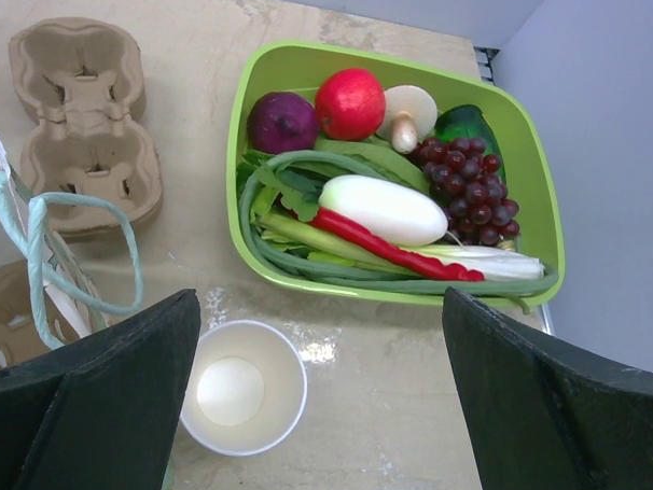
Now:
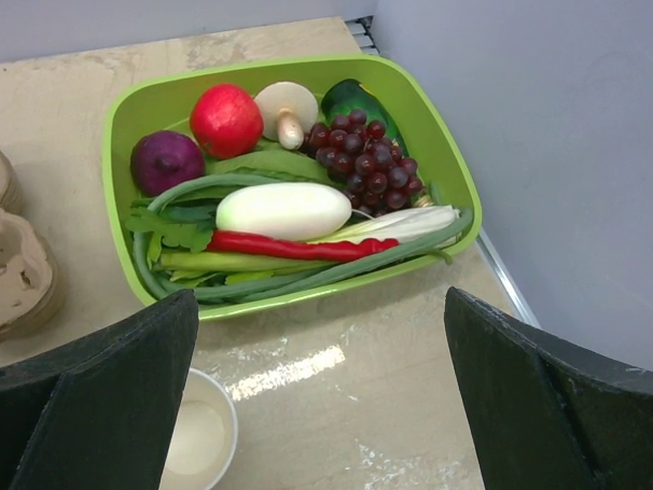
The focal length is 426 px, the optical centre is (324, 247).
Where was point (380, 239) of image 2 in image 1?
[468, 268]
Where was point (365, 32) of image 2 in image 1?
[487, 63]
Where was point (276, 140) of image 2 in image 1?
[386, 139]
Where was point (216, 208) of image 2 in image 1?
[323, 185]
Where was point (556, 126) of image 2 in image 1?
out of view
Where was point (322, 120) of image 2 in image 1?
[434, 135]
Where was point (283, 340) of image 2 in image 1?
[338, 330]
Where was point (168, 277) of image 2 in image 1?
[258, 234]
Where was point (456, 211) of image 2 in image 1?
[541, 266]
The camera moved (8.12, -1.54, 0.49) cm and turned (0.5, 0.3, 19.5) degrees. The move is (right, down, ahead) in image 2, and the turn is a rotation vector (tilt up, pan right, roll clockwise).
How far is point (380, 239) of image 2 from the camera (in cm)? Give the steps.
In image 1: (468, 268)
Lens distortion: small
Without the rotation = (468, 268) rotated by (-0.5, -0.3, -19.5) degrees = (465, 223)
Disparity in x = 465 − 380 = 85 px
Pixels from centre = 465 − 324 = 141 px
Depth = (focal length × move right − pixels from centre × move ahead) / disparity = (426 × 8.12 − 141 × 0.49) / 85 = (3459.12 − 69.09) / 85 = 3390.03 / 85 = 39.9 cm
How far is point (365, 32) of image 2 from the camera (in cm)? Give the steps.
In image 1: (487, 63)
Lens distortion: small
Without the rotation = (487, 63) rotated by (-0.5, -0.3, -19.5) degrees = (414, 24)
Disparity in x = 414 − 365 = 49 px
Pixels from centre = 414 − 324 = 90 px
Depth = (focal length × move right − pixels from centre × move ahead) / disparity = (426 × 8.12 − 90 × 0.49) / 49 = (3459.12 − 44.1) / 49 = 3415.02 / 49 = 69.7 cm
